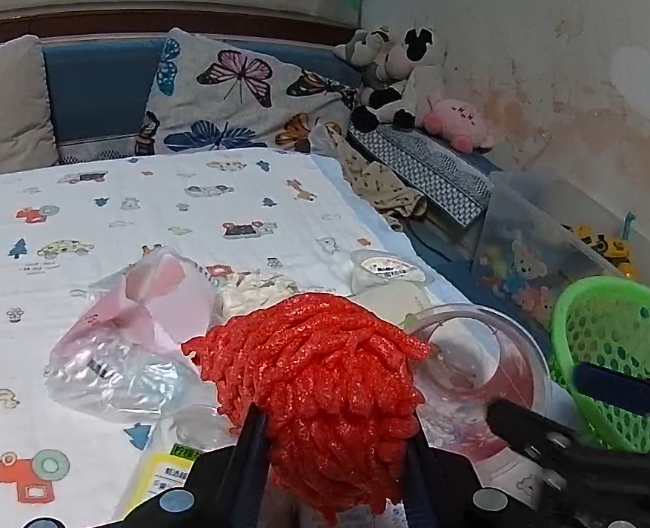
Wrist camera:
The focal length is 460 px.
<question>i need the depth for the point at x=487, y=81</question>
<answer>About 4.0 ft.</answer>
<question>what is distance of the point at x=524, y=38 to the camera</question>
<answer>About 3.6 ft.</answer>
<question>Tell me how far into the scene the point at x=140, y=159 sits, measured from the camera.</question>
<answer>About 1.7 ft.</answer>
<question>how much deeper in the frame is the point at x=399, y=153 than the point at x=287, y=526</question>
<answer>About 3.6 ft.</answer>
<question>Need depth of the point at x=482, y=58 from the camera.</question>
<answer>About 4.0 ft.</answer>
